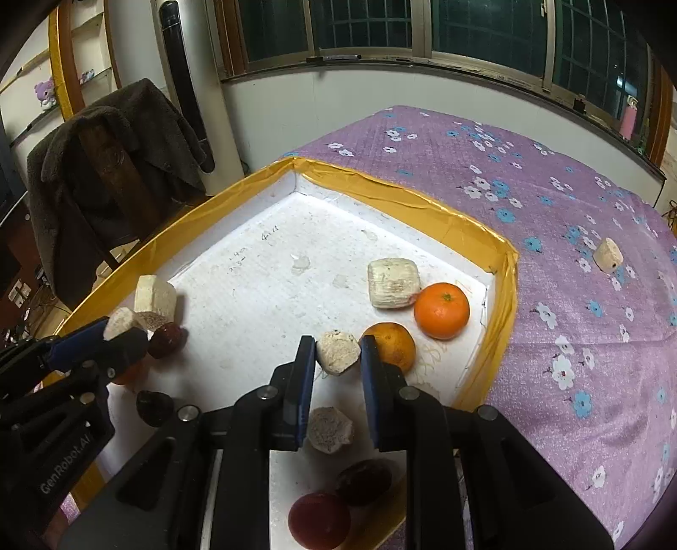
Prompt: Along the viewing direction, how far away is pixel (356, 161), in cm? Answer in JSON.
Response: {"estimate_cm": 30.3}

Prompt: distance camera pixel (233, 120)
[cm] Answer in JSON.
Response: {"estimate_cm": 156.7}

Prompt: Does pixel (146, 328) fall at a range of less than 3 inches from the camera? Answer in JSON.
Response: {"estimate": false}

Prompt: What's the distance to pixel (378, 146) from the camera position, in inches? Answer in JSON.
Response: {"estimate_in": 13.5}

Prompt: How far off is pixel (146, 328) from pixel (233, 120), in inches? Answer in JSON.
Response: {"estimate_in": 78.0}

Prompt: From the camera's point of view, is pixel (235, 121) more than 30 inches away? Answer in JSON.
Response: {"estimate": true}

